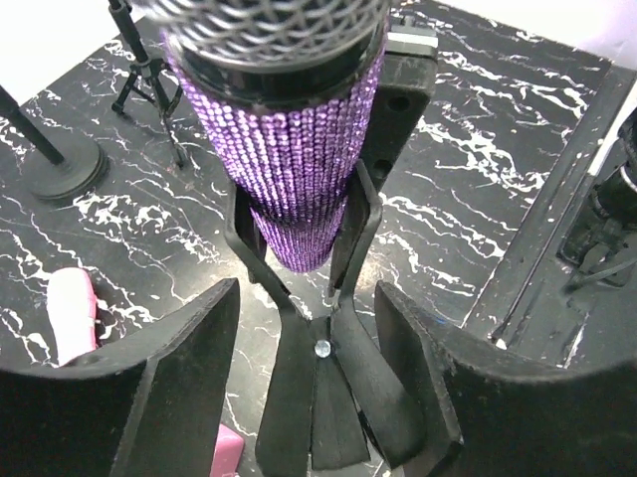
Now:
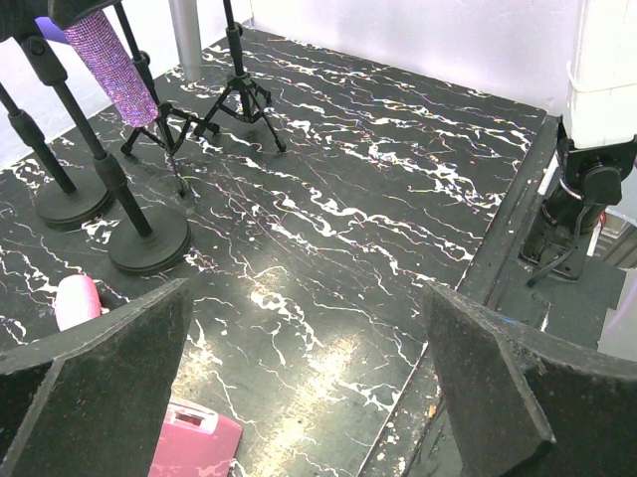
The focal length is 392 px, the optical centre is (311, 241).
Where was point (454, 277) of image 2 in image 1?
[480, 278]
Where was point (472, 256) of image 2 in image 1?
[503, 252]
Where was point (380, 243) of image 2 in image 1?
[400, 233]
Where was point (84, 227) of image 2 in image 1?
[75, 203]
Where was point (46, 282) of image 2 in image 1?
[39, 268]
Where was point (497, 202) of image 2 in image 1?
[538, 184]
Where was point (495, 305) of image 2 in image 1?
[524, 312]
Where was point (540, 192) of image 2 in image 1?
[592, 172]
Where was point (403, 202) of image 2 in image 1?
[429, 181]
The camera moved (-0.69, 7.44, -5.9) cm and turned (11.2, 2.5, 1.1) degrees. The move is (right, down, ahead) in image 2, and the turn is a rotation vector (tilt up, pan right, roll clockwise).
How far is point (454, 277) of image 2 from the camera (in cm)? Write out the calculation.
Match in image 1: (480, 278)
Lens distortion: small
Corrected for the turn = (480, 278) rotated by (-11.2, -2.5, -1.1) degrees = (467, 353)
Shift in y = 353 - 277 = 76 px
Pixels from centre = 353 - 241 = 112 px
Depth = (focal length × move down - pixels from centre × move ahead) / shift = (392 × 7.44 - 112 × (-5.9)) / 76 = (2916.48 - (-660.8)) / 76 = 3577.28 / 76 = 47.1 cm
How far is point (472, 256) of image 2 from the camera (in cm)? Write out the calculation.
Match in image 1: (503, 252)
Lens distortion: small
Corrected for the turn = (503, 252) rotated by (-11.2, -2.5, -1.1) degrees = (487, 325)
Shift in y = 325 - 256 = 69 px
Pixels from centre = 325 - 241 = 84 px
Depth = (focal length × move down - pixels from centre × move ahead) / shift = (392 × 7.44 - 84 × (-5.9)) / 69 = (2916.48 - (-495.6)) / 69 = 3412.08 / 69 = 49.5 cm
